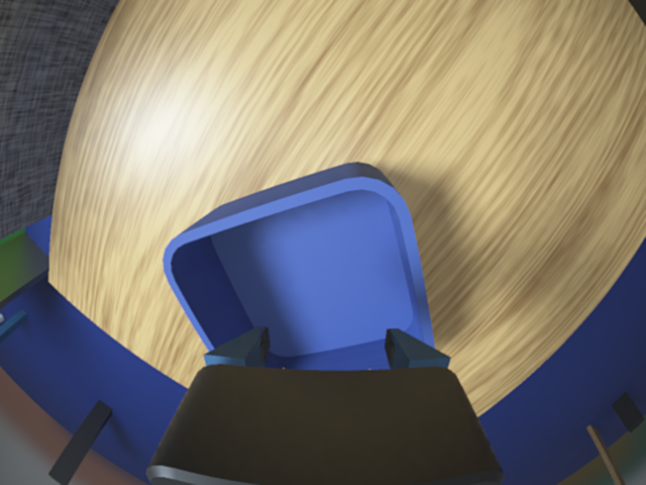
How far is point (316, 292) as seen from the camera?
299 mm

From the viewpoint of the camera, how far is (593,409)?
1.422 metres

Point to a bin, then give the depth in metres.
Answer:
[306,270], 0.290 metres

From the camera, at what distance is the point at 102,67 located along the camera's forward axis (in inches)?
8.78

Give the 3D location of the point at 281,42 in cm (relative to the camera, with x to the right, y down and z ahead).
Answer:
(-3.6, -17.1, 21.5)

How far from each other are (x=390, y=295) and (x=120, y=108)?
1.137ft

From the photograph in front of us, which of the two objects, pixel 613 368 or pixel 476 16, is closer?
pixel 476 16

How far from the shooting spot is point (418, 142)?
239 millimetres

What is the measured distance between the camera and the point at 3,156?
10.14 inches

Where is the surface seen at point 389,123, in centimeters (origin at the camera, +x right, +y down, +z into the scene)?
(5.6, -10.1, 23.6)

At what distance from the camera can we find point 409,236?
187mm

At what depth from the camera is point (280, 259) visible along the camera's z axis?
288 mm

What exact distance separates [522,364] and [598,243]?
0.634ft

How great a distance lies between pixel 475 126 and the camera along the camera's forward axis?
0.228 m

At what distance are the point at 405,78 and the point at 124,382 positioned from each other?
2221mm

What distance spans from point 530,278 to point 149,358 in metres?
0.522

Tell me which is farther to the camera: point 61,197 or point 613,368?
point 613,368

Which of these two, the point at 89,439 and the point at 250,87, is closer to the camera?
the point at 250,87
